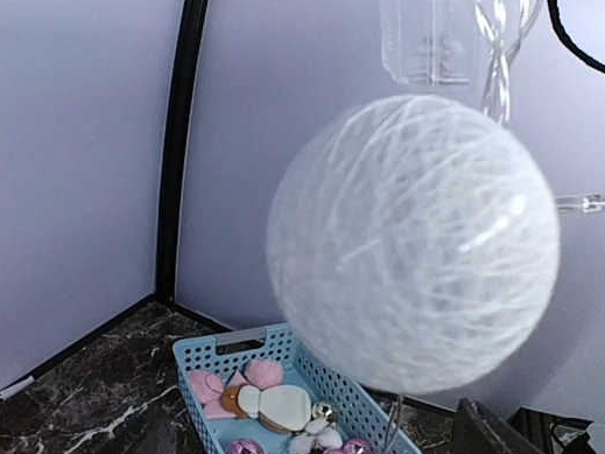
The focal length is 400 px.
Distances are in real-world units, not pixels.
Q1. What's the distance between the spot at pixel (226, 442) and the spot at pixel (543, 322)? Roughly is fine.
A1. ~0.50 metres

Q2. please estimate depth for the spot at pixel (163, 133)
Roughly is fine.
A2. ~0.67 metres

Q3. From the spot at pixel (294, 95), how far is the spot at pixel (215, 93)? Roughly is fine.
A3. ~0.15 metres

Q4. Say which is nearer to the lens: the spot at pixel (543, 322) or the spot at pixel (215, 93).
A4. The spot at pixel (543, 322)

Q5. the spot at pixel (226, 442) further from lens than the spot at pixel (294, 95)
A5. No

